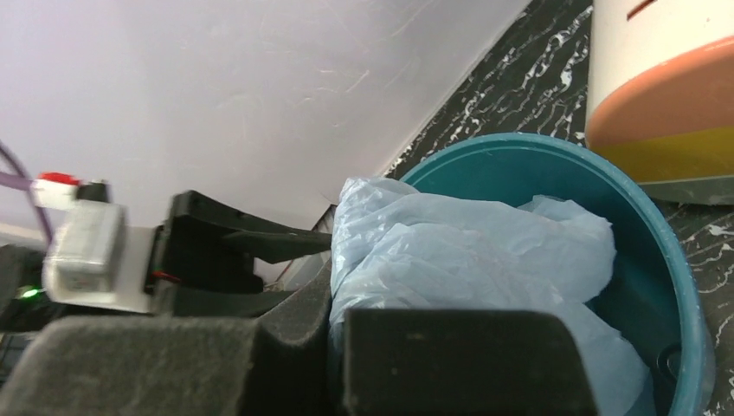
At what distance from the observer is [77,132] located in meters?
0.60

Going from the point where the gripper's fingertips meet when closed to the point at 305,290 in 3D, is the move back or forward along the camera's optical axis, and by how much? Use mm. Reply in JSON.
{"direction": "back", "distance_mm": 51}

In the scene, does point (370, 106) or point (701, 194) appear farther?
point (370, 106)

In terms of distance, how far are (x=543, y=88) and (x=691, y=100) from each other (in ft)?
1.17

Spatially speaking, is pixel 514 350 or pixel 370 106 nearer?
pixel 514 350

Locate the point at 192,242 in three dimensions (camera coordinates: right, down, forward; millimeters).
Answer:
(-125, 22, 266)

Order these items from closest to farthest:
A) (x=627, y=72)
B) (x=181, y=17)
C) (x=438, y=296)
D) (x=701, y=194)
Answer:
1. (x=438, y=296)
2. (x=627, y=72)
3. (x=701, y=194)
4. (x=181, y=17)

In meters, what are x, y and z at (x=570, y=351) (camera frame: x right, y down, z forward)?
(0.017, 0.012, 0.032)

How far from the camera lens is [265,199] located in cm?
80.5

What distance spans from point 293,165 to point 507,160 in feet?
1.85

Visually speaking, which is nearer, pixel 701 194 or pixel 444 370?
pixel 444 370

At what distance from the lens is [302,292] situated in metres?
0.10

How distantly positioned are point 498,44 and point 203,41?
496 mm

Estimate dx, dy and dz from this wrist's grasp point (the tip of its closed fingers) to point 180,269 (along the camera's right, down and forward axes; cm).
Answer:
(-11.7, 2.1, 10.0)

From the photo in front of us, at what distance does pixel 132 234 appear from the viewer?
24.0 cm

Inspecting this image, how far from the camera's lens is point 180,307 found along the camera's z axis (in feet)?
0.73

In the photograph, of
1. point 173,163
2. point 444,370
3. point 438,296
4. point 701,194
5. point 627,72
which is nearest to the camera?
point 444,370

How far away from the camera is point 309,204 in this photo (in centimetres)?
85.6

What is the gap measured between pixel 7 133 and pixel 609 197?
788mm

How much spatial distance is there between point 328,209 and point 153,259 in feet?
2.12

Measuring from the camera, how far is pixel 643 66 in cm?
23.7

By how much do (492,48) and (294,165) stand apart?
17.23 inches

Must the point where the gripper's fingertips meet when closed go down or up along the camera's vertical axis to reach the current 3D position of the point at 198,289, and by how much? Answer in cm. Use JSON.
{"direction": "down", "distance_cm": 3.5}

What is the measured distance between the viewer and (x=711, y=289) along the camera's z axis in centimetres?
36.1

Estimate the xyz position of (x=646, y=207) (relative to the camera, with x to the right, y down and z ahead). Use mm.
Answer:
(138, -2, 184)

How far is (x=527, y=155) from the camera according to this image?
25.9cm

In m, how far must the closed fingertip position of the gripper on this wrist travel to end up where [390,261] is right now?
0.06
